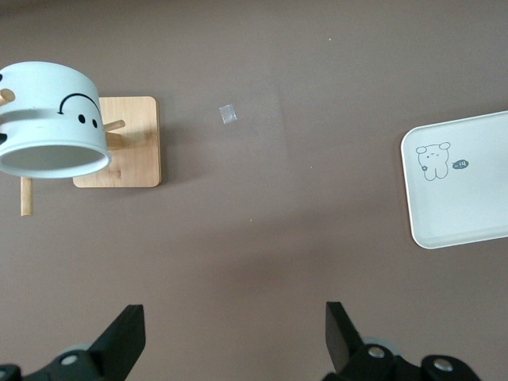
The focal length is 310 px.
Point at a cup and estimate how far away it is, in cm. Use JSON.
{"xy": [51, 119], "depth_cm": 26.8}
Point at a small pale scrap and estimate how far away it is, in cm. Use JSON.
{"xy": [228, 114], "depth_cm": 54.3}
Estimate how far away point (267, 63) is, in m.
0.532
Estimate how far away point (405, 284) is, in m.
0.565
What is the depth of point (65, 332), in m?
0.598
